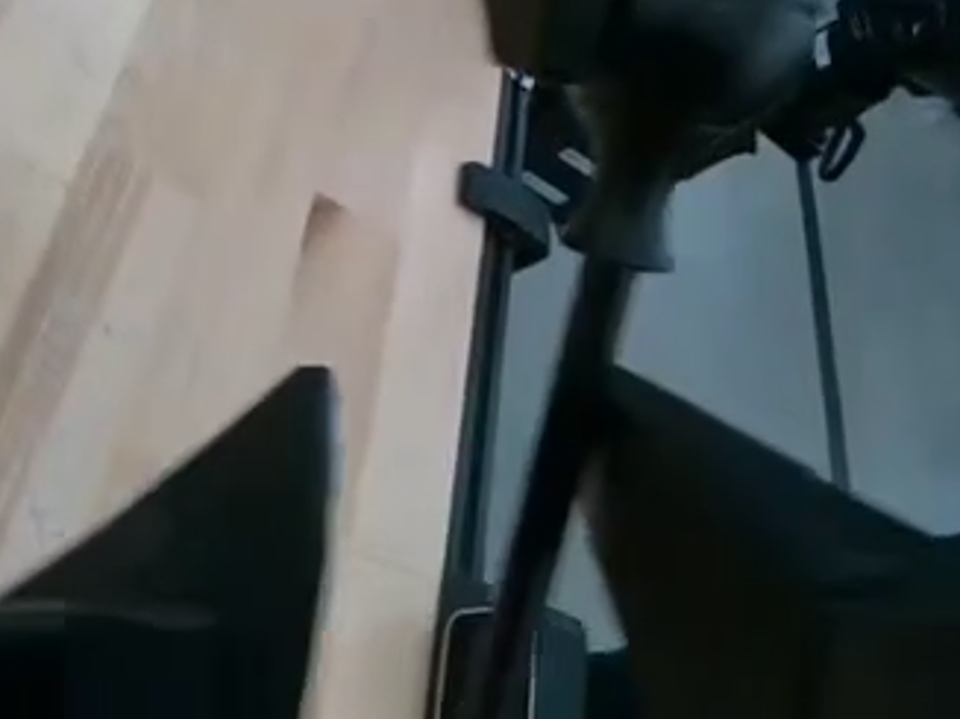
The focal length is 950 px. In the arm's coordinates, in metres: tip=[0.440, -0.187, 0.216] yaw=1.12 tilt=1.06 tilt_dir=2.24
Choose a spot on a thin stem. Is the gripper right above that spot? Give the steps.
Thin stem: pixel (538, 500)
Spot straight below the gripper: (441, 395)
Error right in the picture ≈ 0.002 m
Error up in the picture ≈ -0.014 m
Picture right, in the arm's axes = (cos(yaw), sin(yaw)) = (cos(1.12), sin(1.12)) = (0.436, 0.900)
Picture up, in the arm's axes = (-sin(yaw), cos(yaw)) = (-0.900, 0.436)
Move = error right × picture right + error up × picture up = 0.002 × (0.436, 0.900) + (-0.014) × (-0.900, 0.436) = (0.013, -0.004) m
New position = tip + move = (0.440, -0.187) + (0.013, -0.004) = (0.453, -0.191) m
Length of the move = √(0.013² + (-0.004)²) = 0.014 m
Lined up (within 0.02 m)? 0.014 < 0.02, so yes
